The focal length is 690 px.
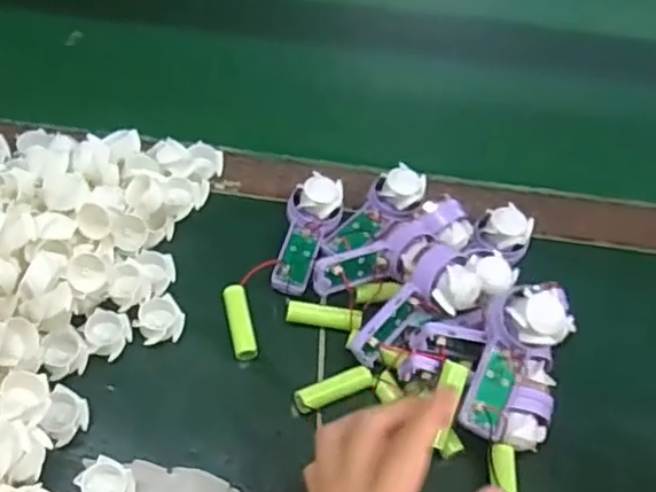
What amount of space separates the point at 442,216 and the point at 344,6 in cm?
37.9

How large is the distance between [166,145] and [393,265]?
7.01 inches

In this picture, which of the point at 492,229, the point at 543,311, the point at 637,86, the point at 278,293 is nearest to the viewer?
the point at 543,311

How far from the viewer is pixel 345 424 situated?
0.351 meters

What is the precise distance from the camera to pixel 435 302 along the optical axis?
1.454 ft

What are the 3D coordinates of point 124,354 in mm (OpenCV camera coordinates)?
(-128, 69, 422)

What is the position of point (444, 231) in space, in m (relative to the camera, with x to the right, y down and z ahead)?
(0.078, -0.010, 0.497)

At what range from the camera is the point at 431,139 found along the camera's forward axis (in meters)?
0.815

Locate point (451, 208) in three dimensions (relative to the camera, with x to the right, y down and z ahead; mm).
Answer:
(84, -26, 506)

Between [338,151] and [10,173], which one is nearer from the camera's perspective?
[10,173]

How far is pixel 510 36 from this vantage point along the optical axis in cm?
78.1

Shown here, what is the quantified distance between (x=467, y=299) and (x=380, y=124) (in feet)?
1.340

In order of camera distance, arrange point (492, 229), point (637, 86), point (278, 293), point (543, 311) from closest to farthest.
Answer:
point (543, 311) < point (278, 293) < point (492, 229) < point (637, 86)

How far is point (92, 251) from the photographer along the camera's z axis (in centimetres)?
41.9

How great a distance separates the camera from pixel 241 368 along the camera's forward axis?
1.435 feet

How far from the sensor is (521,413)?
0.430 meters

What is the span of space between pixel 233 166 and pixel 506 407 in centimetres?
26.5

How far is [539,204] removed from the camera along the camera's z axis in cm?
57.4

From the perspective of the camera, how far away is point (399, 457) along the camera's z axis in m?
0.329

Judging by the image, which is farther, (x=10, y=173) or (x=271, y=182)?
(x=271, y=182)

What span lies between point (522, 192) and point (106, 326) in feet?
1.137

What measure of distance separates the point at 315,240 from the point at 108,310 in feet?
0.507

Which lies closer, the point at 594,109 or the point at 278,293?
the point at 278,293
